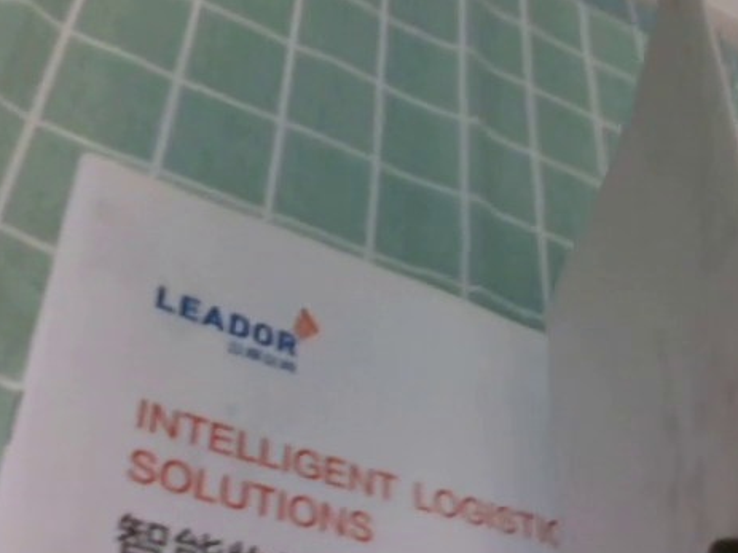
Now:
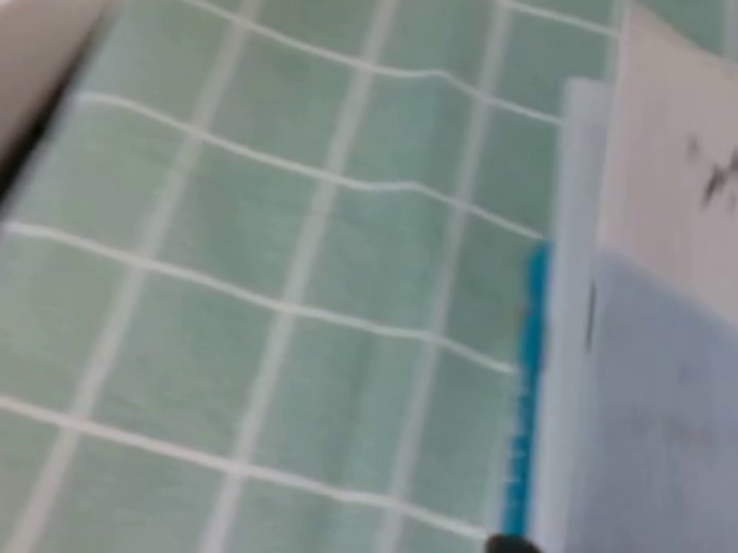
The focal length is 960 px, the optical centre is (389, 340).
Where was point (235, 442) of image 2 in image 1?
out of view
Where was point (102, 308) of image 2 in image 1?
out of view
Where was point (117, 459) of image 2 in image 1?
out of view
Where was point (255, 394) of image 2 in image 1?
out of view
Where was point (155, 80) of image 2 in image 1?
out of view
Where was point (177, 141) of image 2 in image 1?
out of view
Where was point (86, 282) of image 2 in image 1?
out of view
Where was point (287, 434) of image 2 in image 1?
out of view
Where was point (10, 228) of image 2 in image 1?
out of view
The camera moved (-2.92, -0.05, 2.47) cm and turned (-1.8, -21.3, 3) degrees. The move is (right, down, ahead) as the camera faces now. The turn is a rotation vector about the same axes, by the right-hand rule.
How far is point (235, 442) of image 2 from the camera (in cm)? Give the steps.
Match in image 1: out of view, so can't triangulate
Depth by eye ≈ 24.3 cm
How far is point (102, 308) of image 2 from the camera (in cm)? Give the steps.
Match in image 1: out of view, so can't triangulate
Depth by eye ≈ 26.1 cm
